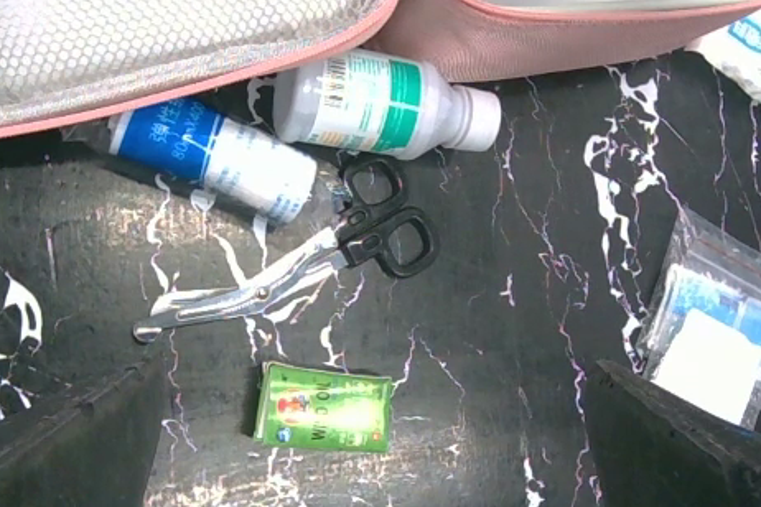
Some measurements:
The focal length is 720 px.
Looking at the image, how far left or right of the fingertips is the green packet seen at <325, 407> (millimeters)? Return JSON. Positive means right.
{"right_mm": -22}
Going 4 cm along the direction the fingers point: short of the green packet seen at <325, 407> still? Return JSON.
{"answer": true}
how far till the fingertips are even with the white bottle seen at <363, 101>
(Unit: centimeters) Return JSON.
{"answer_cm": 16.9}
